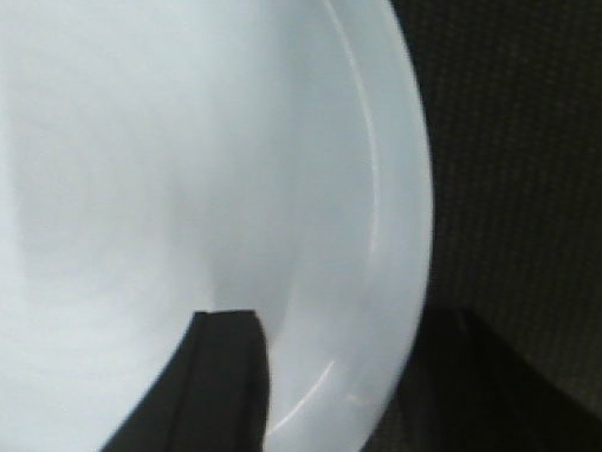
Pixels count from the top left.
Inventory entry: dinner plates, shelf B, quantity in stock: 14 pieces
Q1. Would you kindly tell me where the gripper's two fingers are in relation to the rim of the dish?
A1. The fingers are on either side of the rim, with one over the inside of the dish and the other just outside it.

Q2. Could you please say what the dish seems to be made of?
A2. It seems to be made of a smooth, slightly glossy material, such as ceramic or plastic.

Q3. i need the depth for the plate at 160,141
Report lengths in millimeters. Roughly is fine.
A3. 116

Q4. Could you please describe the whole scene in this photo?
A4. A round, white plate fills much of the left side of the view, resting on a dark, textured surface. Two dark gripper fingers reach in from the bottom, one over the plate and one just beyond its rim. The image is rather blurry, and the plate looks empty in the part that is visible.

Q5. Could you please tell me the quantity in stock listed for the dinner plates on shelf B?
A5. The listed quantity in stock is 14 pieces.

